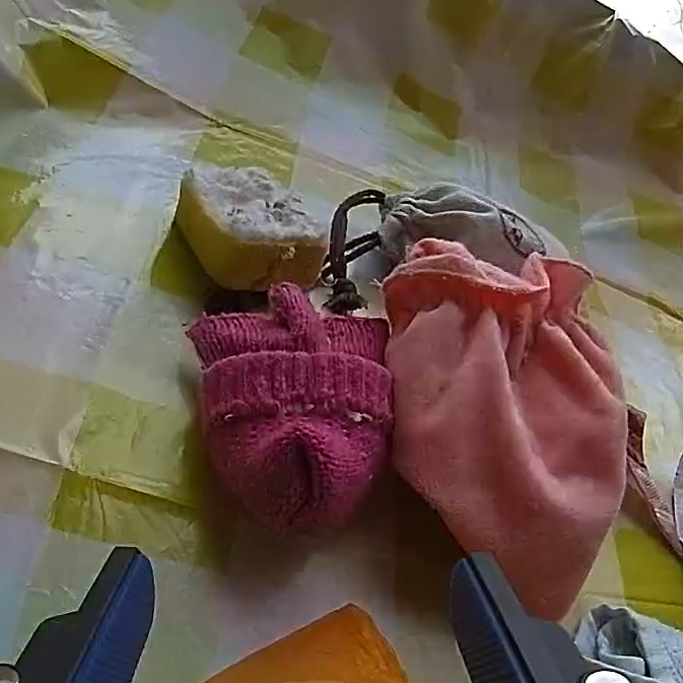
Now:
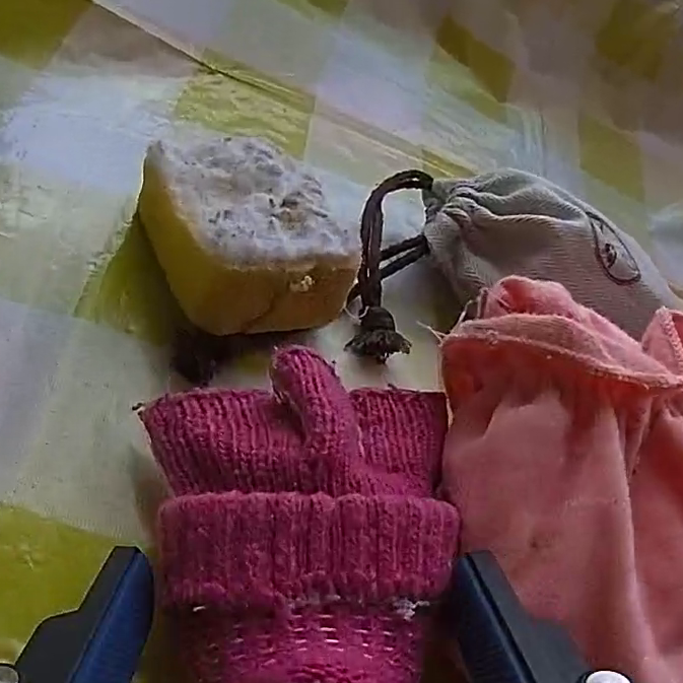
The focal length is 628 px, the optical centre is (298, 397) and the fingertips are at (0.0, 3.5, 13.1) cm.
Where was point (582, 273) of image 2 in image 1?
[493, 249]
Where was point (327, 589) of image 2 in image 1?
[305, 401]
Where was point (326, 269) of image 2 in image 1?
[304, 245]
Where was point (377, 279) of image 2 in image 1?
[343, 261]
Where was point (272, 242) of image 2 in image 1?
[268, 228]
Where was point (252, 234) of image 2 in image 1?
[255, 223]
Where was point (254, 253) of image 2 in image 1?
[256, 234]
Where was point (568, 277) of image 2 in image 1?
[481, 250]
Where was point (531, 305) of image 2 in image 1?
[435, 252]
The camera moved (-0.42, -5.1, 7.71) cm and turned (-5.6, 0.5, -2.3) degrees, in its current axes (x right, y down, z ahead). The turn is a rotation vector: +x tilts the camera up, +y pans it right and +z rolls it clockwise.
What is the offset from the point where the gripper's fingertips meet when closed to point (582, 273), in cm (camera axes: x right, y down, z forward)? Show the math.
Match in image 1: (493, 249)
Lens distortion: too large to triangulate
Estimated depth ≈ 19.7 cm
Right of the camera ≈ 9.7 cm
Down from the camera ≈ -4.3 cm
From the fingertips = (right, down, depth) - fingertips = (9.7, -4.3, 19.7) - (0.0, 3.5, 13.1) = (9.7, -7.8, 6.6) cm
Between the fingers? no
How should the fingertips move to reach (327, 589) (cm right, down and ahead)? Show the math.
Match in image 1: (305, 401)
Lens distortion: small
Without the rotation = (305, 401) rotated by (5.6, -0.5, 2.3) degrees = (301, 340)
Disparity in y = 340 - 589 = -249 px
Pixels from centre = 340 - 397 = -57 px
Depth = (focal length · move down - pixels from centre · move ahead) / disparity = (628 · (-5.1) - (-57) · 7.71) / (-249) = (-3202.8 - (-439.47)) / (-249) = -2763.33 / (-249) = 11.1 cm
Right of the camera = (x - centre x) · depth / focal length = (327 - 298) · 11.1 / 628 = 0.5 cm
Down from the camera = (y - centre y) · depth / focal length = (589 - 397) · 11.1 / 628 = 3.4 cm
From the fingertips = (right, down, depth) - fingertips = (0.5, 3.4, 11.1) - (0.0, 3.5, 13.1) = (0.5, -0.1, -2.0) cm
Between the fingers? yes
